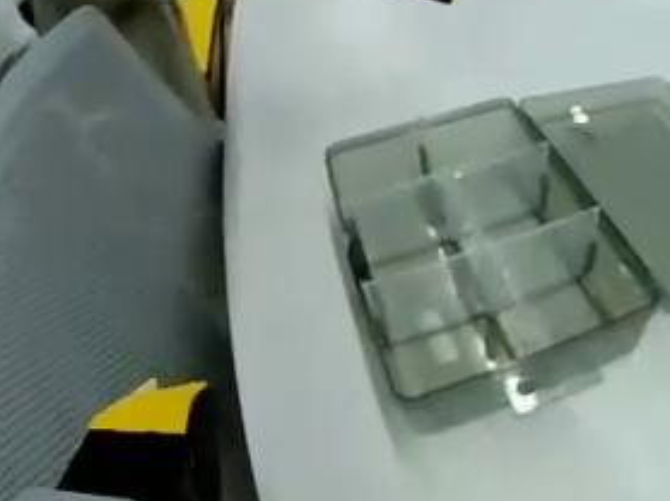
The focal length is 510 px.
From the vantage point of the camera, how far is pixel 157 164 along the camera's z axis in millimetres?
341

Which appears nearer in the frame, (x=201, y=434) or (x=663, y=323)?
(x=201, y=434)

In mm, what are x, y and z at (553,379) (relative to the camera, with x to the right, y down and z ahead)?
(91, 59, 203)

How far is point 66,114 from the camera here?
0.282 m

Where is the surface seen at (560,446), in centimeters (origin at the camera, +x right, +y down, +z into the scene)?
(9.1, 9.0, 19.6)

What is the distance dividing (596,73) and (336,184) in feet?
0.810

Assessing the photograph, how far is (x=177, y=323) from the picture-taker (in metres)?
0.293

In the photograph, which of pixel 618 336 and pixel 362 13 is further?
pixel 362 13

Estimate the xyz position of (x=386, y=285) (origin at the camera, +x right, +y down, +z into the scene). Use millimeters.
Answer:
(22, 15, 221)

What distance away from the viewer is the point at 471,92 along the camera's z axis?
37.1 centimetres

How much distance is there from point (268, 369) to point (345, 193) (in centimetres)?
11.5

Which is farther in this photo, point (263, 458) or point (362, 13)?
point (362, 13)

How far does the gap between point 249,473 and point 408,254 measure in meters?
0.150

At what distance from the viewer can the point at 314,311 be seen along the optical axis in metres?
0.278

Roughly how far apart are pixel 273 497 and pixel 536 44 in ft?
1.329

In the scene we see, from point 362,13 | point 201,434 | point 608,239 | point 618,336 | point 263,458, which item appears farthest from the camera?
point 362,13

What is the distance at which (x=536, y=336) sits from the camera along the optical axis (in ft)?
0.757

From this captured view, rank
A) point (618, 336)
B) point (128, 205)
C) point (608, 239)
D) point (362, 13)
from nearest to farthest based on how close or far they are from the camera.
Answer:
1. point (618, 336)
2. point (608, 239)
3. point (128, 205)
4. point (362, 13)

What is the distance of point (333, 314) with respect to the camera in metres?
0.275

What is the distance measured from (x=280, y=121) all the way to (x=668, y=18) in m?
0.392

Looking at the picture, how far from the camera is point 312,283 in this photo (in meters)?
0.291

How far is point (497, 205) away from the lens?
0.273 meters

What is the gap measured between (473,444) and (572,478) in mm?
46
